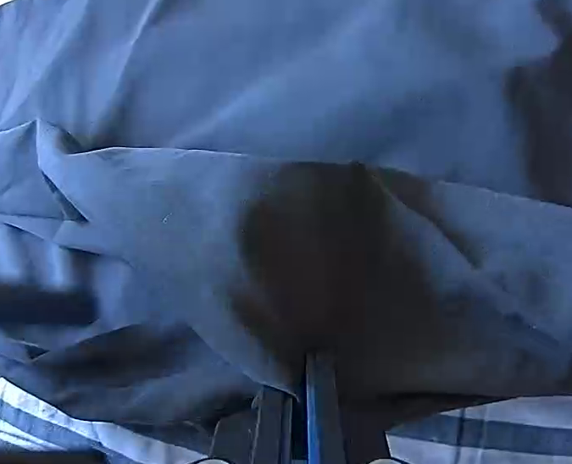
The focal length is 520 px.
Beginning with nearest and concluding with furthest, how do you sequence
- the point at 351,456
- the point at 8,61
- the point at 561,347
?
the point at 351,456, the point at 561,347, the point at 8,61

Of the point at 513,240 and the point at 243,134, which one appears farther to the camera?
the point at 243,134

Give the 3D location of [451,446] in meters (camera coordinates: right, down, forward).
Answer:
(0.057, 0.075, 0.165)

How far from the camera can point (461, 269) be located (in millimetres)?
147

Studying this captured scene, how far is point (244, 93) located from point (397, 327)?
12.9 cm

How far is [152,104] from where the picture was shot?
0.247m

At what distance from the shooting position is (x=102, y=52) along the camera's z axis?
273 millimetres

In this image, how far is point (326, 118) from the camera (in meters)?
0.199

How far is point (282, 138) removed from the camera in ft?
0.670

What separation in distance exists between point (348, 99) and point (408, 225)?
0.226 ft

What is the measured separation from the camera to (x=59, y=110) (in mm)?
270

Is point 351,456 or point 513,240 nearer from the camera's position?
point 351,456

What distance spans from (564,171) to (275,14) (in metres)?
0.152

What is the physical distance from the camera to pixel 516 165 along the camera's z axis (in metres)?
0.168

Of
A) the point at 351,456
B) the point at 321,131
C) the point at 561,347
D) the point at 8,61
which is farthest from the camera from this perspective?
the point at 8,61

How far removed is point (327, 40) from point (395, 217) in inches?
4.15

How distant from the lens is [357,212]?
0.490 feet

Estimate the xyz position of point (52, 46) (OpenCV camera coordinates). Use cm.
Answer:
(-14.9, -11.8, 29.4)

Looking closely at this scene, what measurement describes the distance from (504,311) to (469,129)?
0.220ft

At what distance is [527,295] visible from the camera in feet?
0.468

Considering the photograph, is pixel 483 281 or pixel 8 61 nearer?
pixel 483 281

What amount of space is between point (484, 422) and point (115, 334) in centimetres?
13.3

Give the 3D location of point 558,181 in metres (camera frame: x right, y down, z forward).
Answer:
(0.095, -0.018, 0.164)
